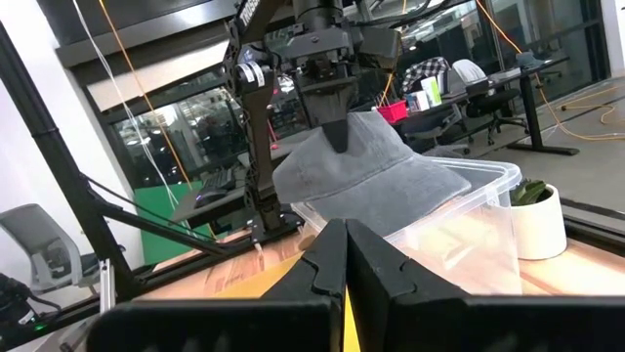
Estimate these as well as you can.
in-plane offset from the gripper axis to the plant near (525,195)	Right by 254 mm / down by 105 mm.
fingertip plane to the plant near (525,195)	269 mm.
